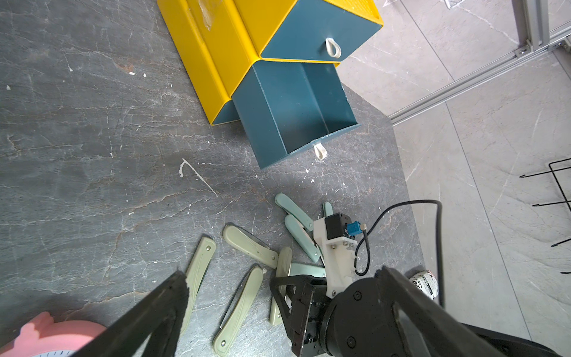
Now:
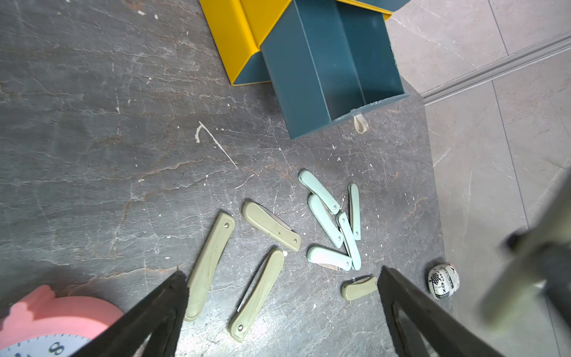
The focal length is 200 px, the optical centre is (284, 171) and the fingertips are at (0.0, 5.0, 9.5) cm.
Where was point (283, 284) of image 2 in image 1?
[263, 300]
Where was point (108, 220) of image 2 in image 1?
[101, 250]
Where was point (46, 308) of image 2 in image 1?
[48, 330]
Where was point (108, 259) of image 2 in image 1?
[101, 286]
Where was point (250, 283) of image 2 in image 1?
[232, 300]
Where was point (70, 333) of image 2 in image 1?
[69, 349]
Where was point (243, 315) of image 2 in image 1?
[226, 330]
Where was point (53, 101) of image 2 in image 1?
[57, 152]
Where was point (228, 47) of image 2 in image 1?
[206, 96]
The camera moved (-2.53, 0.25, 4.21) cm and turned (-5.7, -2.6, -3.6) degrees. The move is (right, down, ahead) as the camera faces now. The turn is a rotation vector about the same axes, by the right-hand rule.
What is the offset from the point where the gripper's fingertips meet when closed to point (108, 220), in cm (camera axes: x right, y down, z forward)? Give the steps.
In image 1: (101, 250)
Lens distortion: small, but non-square pixels can throw off triangulation
Depth ≈ 17.8 cm
Right of the camera ≈ -15.7 cm
Down from the camera ≈ 4.1 cm
Offset = (right, down, depth) - fingertips = (-15.7, 4.1, 17.8) - (0.0, 5.0, 9.5) = (-15.7, -0.9, 8.3) cm
Between the fingers? no
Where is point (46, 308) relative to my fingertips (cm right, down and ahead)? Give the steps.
In image 1: (48, 330)
Lens distortion: small
Corrected for the turn = (48, 330) rotated by (5.7, 2.6, 3.6) degrees = (75, 280)
Parallax in x = 75 - 46 = 29 px
Pixels from centre = 75 - 284 = -209 px
Depth = (focal length * move right - pixels from centre * move ahead) / parallax = (200 * (-2.53) - (-209) * 4.21) / 29 = (-506 - (-879.89)) / 29 = 373.89 / 29 = 12.9 cm
Right of the camera ≈ -15.4 cm
Down from the camera ≈ 8.4 cm
Offset = (right, down, depth) - fingertips = (-15.4, 8.4, 12.9) - (0.0, 5.0, 9.5) = (-15.4, 3.4, 3.4) cm
Between the fingers? no
